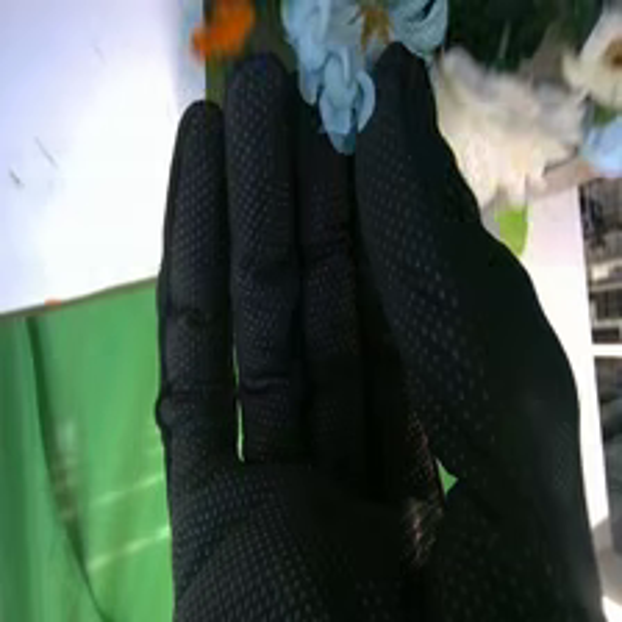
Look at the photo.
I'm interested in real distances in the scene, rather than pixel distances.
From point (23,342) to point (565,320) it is four hundred eleven centimetres.
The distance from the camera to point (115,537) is one hundred thirteen centimetres.
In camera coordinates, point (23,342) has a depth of one hundred eight centimetres.
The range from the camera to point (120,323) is one hundred seventeen centimetres.
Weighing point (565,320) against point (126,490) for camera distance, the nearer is point (126,490).
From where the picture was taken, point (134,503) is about one hundred sixteen centimetres away.
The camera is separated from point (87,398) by one hundred thirteen centimetres.
